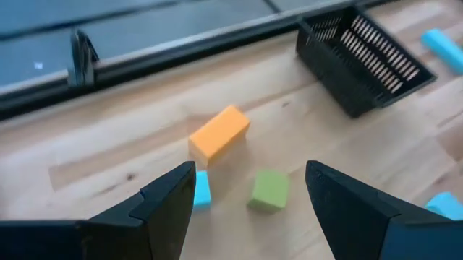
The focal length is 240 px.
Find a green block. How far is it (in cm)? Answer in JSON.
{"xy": [269, 191], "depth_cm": 21.4}
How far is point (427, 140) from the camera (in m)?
0.30
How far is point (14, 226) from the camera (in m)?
0.03
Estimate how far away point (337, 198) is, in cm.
8.1
